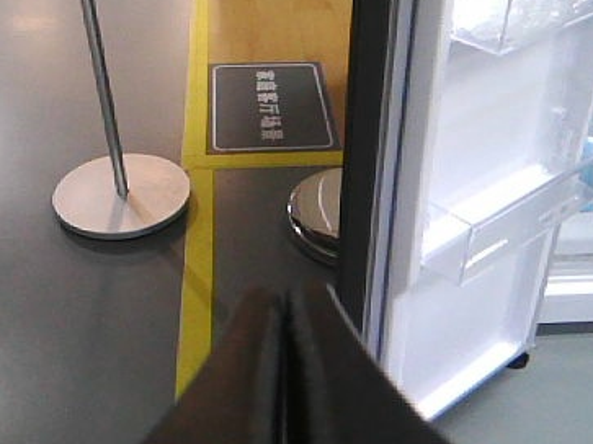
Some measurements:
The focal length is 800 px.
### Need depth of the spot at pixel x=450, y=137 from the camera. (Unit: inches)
~33 in

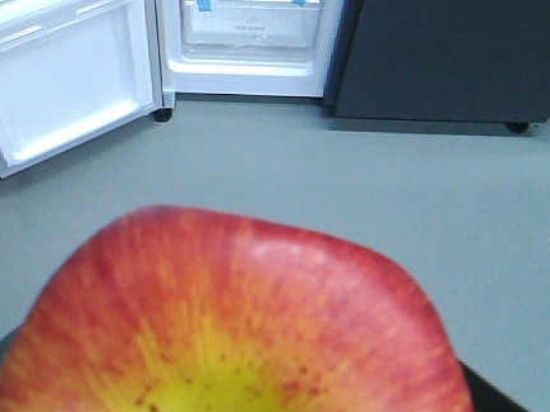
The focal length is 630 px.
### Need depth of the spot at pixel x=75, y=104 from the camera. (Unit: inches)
~48 in

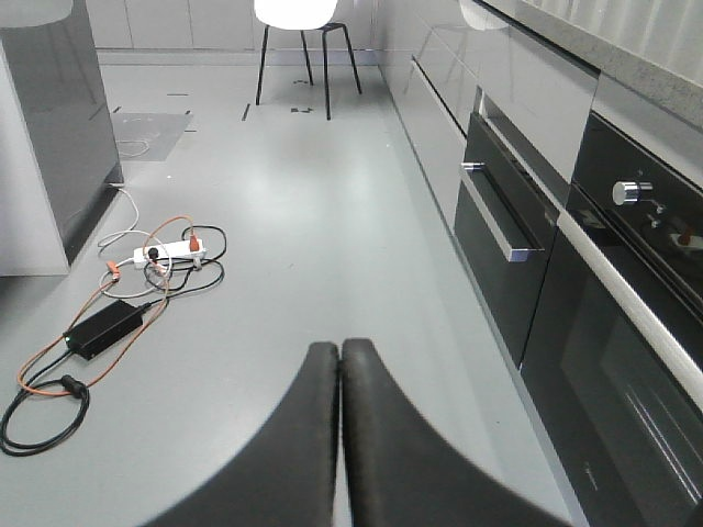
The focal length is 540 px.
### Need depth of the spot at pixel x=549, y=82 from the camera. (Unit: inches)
~39 in

